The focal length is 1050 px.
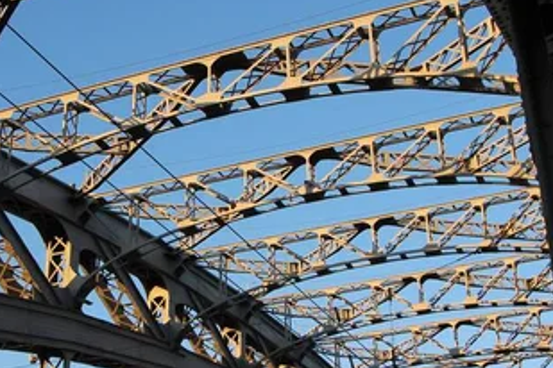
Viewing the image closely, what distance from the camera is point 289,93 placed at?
18.3 m

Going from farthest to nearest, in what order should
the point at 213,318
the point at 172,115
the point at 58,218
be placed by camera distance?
1. the point at 213,318
2. the point at 58,218
3. the point at 172,115

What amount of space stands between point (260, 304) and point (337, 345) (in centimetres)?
436

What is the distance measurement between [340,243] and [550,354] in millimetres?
11648

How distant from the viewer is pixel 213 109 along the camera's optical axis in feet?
62.3

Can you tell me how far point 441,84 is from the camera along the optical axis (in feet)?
57.9

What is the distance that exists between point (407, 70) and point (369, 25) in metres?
1.15

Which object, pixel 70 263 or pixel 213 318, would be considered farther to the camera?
pixel 213 318

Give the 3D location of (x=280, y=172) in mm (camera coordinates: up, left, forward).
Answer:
(254, -73, 23225)

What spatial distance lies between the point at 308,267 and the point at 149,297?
4193 millimetres

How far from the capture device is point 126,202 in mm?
24469

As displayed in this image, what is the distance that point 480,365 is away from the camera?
36486mm

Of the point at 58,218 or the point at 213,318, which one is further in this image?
the point at 213,318

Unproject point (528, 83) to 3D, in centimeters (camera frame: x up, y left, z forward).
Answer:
(65, -163, 697)

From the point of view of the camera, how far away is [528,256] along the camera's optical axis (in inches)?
1181

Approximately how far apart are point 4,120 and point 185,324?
8.42m

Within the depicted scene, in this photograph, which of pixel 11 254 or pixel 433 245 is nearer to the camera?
pixel 11 254

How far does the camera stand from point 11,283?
21.8 metres

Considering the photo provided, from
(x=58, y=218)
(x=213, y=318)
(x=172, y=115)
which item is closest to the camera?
(x=172, y=115)

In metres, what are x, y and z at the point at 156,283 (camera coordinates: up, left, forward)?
(-2.57, 3.10, 27.07)

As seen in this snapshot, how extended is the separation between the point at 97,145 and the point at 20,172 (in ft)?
6.05

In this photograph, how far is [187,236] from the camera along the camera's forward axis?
24.6 meters

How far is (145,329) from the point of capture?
84.7 feet
